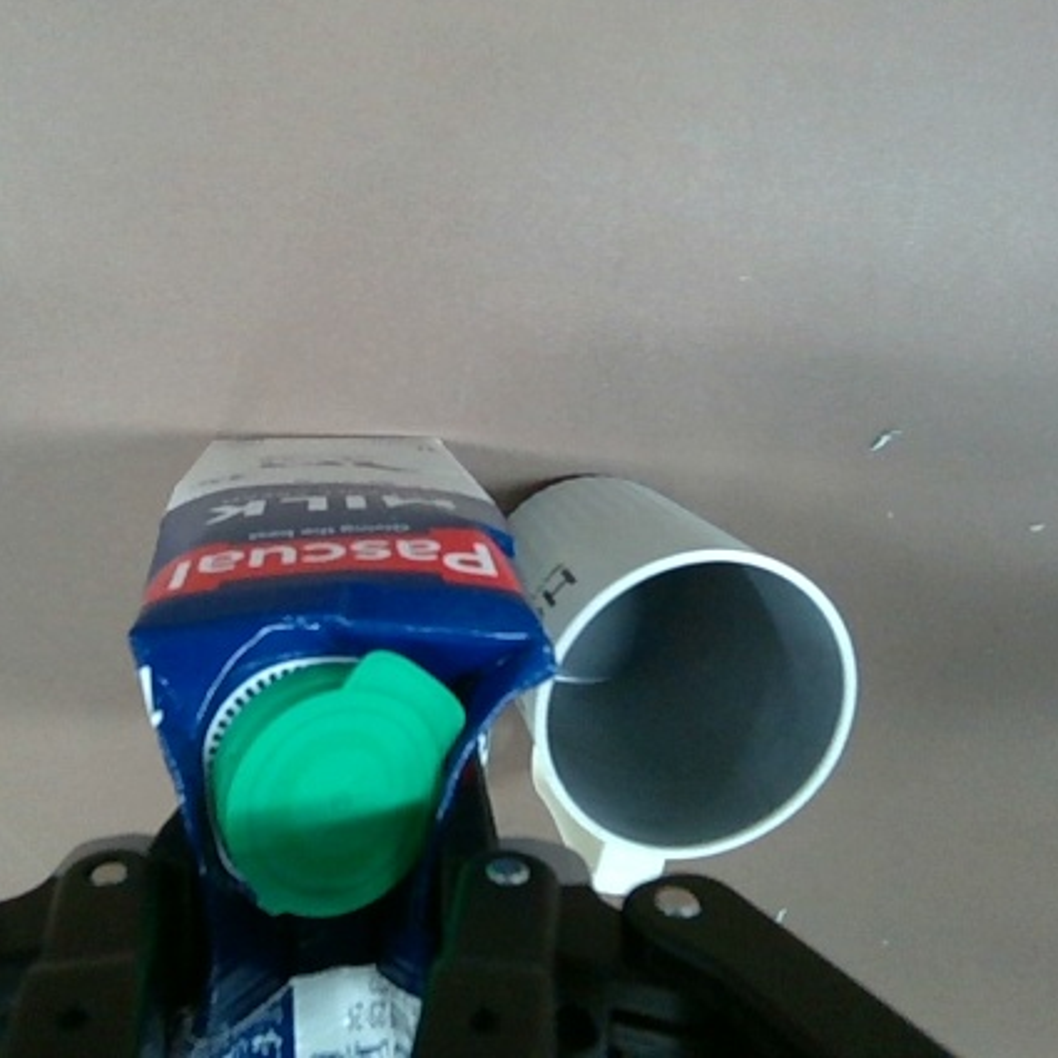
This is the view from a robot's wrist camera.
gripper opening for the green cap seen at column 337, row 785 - 2.9 cm.
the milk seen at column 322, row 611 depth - 13.0 cm.
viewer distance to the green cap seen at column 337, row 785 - 12.1 cm.
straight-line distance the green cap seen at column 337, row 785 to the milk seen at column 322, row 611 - 2.3 cm.
